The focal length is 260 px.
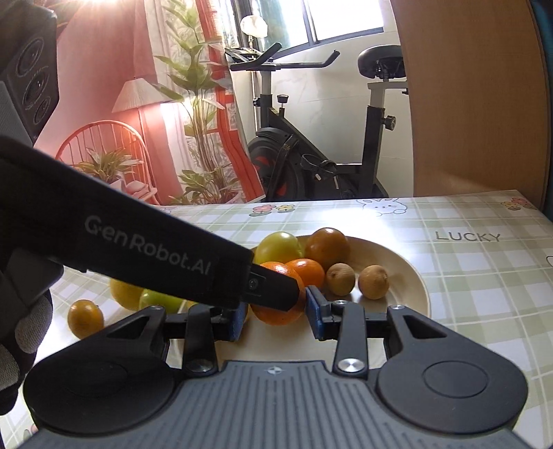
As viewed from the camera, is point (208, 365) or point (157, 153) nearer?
point (208, 365)

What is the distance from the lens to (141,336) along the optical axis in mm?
64

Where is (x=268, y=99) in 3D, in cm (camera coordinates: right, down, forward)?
(-2.5, -61.1, 111.9)

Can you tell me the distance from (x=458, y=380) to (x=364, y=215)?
0.326 metres

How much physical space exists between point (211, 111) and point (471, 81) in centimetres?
104.4

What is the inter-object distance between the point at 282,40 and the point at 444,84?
1354 mm

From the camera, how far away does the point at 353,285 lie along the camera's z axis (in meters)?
0.199

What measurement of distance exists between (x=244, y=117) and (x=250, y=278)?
1.469 meters

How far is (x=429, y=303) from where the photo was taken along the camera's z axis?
0.478ft

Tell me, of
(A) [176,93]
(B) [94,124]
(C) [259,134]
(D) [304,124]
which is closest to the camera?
(B) [94,124]

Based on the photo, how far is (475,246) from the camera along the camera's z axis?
221 millimetres

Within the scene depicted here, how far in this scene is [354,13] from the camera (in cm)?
95.4

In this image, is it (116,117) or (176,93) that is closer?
(116,117)

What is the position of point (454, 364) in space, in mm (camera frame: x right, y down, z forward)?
(44, 33, 45)

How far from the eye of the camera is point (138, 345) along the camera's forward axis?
0.059m

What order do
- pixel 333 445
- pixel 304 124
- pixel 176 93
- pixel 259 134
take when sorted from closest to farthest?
pixel 333 445, pixel 176 93, pixel 259 134, pixel 304 124

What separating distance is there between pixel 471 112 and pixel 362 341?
1.639 feet

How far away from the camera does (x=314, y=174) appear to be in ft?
2.854

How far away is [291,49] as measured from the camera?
4.170ft

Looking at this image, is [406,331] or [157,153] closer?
[406,331]

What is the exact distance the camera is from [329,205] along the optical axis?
1.325 ft

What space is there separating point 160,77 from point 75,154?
1.503 feet

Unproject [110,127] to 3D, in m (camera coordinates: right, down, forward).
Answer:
(-0.603, -0.374, 0.763)
